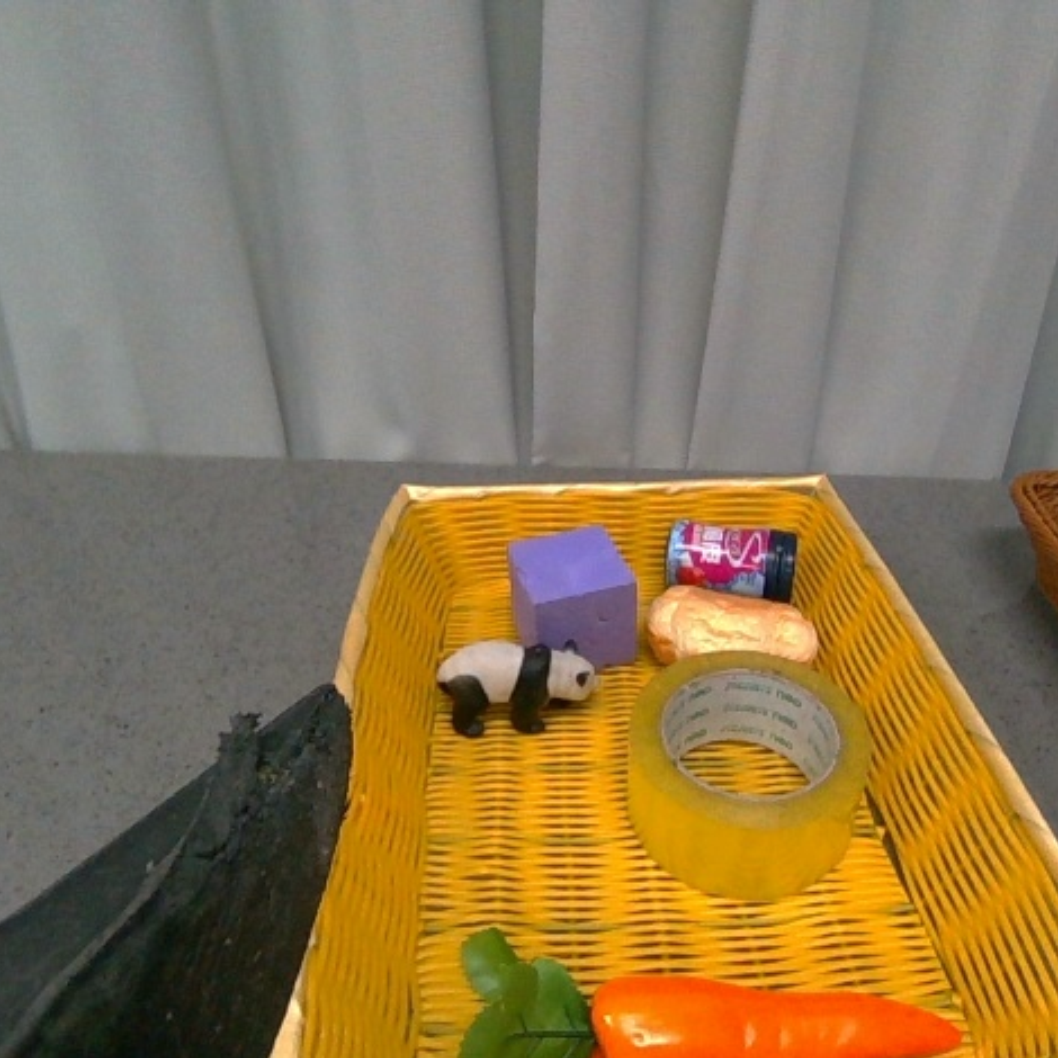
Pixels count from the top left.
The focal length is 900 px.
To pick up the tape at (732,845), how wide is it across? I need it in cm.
9.8
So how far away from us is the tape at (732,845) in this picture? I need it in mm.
371
